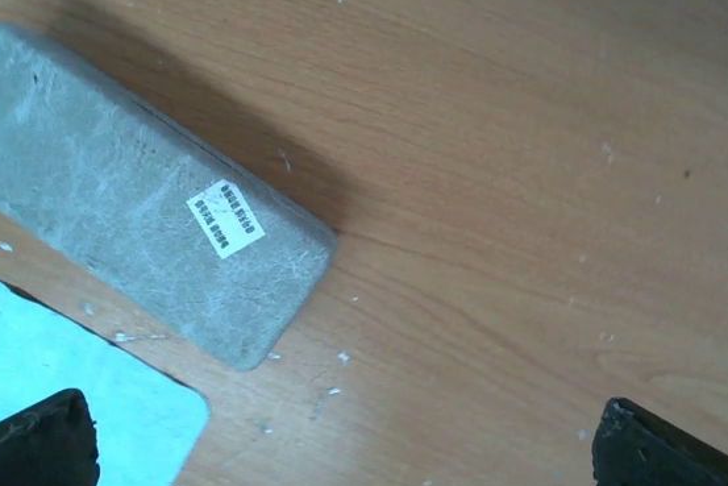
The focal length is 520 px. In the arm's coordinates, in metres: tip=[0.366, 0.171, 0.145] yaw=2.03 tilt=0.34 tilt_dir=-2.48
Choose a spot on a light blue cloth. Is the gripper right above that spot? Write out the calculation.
Light blue cloth: pixel (1, 352)
Spot straight below the gripper: (367, 264)
Offset right in the image ≈ -0.181 m
Offset up in the image ≈ -0.046 m
Image right, in the arm's axes = (cos(yaw), sin(yaw)) = (cos(2.03), sin(2.03)) = (-0.443, 0.896)
Image up, in the arm's axes = (-sin(yaw), cos(yaw)) = (-0.896, -0.443)
Move = offset right × image right + offset up × image up = -0.181 × (-0.443, 0.896) + (-0.046) × (-0.896, -0.443) = (0.121, -0.142) m
Goal = tip + move = (0.366, 0.171) + (0.121, -0.142) = (0.487, 0.029) m
Distance to move = √(0.121² + (-0.142)²) = 0.187 m
Lined up (within 0.02 m)? 0.187 ≥ 0.02, so no
